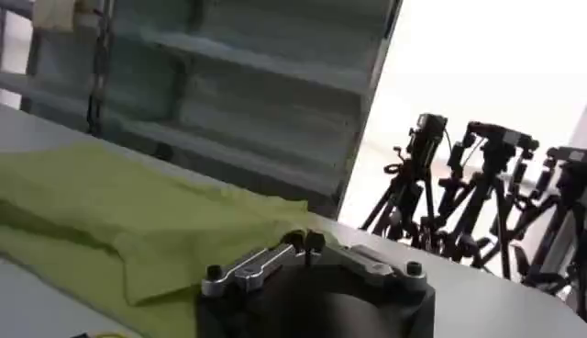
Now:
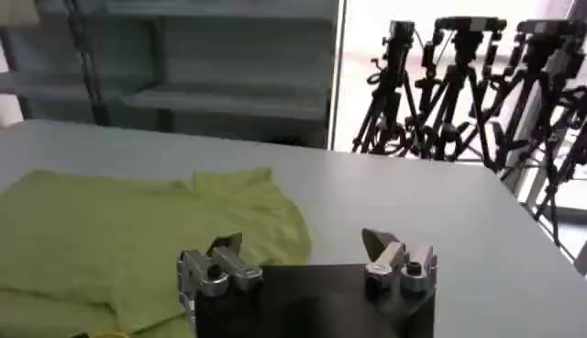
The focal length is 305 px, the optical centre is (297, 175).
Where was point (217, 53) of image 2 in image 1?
[237, 106]
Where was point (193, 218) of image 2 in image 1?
[120, 266]
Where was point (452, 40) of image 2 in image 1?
[481, 148]
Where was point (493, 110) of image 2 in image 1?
[516, 233]
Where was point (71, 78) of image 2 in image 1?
[81, 94]
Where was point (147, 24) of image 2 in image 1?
[176, 62]
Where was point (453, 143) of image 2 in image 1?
[470, 259]
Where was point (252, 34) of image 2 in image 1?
[277, 97]
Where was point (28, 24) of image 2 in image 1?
[63, 31]
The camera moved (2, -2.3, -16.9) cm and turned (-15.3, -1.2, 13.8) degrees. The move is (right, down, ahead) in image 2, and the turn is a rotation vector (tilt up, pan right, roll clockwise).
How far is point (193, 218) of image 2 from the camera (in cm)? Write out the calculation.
Same point in image 1: (120, 266)
Lens distortion: small
With the camera's turn undone = (120, 266) rotated by (15.3, 1.2, -13.8) degrees = (154, 218)
Parallax in x = 154 - 193 = -39 px
Pixels from centre = 154 - 297 = -143 px
Depth = (focal length × move right - pixels from centre × move ahead) / parallax = (305 × 2 - (-143) × (-16.9)) / (-39) = (610 - 2416.7) / (-39) = -1806.7 / (-39) = 46.3 cm
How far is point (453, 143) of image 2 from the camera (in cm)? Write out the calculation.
Same point in image 1: (470, 259)
Lens distortion: small
With the camera's turn undone = (470, 259) rotated by (15.3, 1.2, -13.8) degrees = (480, 133)
Parallax in x = 480 - 453 = 27 px
Pixels from centre = 480 - 297 = 183 px
Depth = (focal length × move right - pixels from centre × move ahead) / parallax = (305 × 2 - 183 × (-16.9)) / 27 = (610 - (-3092.7)) / 27 = 3702.7 / 27 = 137.1 cm
